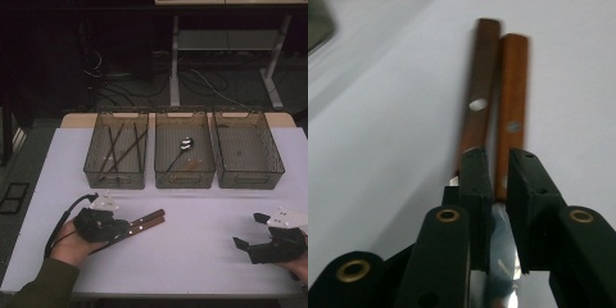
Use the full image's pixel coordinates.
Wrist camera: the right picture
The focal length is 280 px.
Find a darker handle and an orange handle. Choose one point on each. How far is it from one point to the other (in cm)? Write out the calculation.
Darker handle: pixel (480, 82), depth ~ 14.3 cm
Orange handle: pixel (512, 82), depth ~ 14.4 cm
Difference across the image ~ 1.7 cm
Depth difference = 14.4 - 14.3 = 0.1 cm
Distance = sqrt(difference across the image**2 + depth difference**2) = sqrt(1.7**2 + 0.1**2) = 1.7 cm
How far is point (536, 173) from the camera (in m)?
0.08
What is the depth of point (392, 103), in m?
0.14
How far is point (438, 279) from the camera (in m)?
0.05
